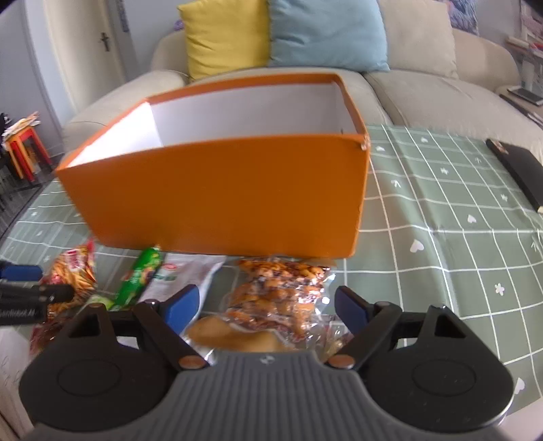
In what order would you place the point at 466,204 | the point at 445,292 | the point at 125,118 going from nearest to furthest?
the point at 445,292
the point at 466,204
the point at 125,118

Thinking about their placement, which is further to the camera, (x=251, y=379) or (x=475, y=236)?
(x=475, y=236)

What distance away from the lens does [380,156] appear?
0.33 metres

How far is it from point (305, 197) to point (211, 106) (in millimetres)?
253

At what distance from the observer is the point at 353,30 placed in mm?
657

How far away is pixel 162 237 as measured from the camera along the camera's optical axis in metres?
0.23

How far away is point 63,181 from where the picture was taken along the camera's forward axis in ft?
0.65

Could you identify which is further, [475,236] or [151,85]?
[151,85]

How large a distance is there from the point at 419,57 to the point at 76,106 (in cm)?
255.9

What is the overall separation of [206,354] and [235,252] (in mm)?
105

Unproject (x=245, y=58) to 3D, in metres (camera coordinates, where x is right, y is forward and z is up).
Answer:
(-0.088, 0.845, 0.678)

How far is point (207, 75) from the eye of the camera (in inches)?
35.13

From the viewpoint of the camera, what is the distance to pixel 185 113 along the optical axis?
35.0 cm

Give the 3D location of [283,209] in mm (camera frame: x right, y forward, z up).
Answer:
(11, 186, 15)

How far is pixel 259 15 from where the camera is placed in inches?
29.01

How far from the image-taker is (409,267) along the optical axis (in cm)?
20.1

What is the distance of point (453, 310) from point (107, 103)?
1.03 metres
